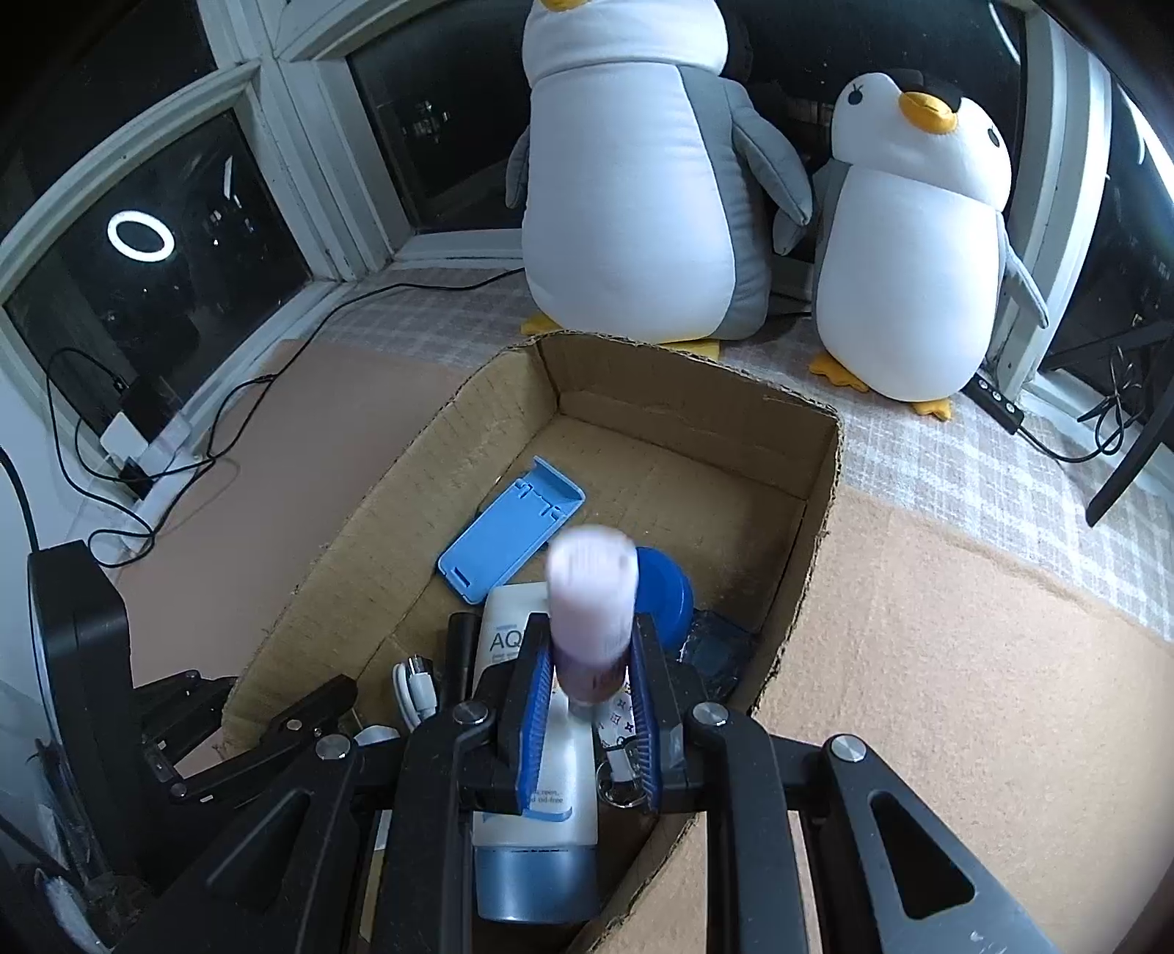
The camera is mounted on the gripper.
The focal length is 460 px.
Q: To reach the open cardboard box at (822,514), does the blue stand at (507,529) need to go left or right, judging by the image? Answer in JSON.
A: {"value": "right"}
Q: What displacement of the blue stand at (507,529), in camera-frame left/right, up/down and forward/back, would make it coincide with the small pink-capped bottle at (591,617)? (in meters) Use signs: + is right and up and forward. Answer in JSON.
A: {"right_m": 0.041, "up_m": -0.015, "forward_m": -0.118}
Q: The open cardboard box at (822,514) stays put while the blue stand at (507,529) is moved to it. Is that move closer to the camera or farther from the camera? Answer in JSON.
A: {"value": "closer"}
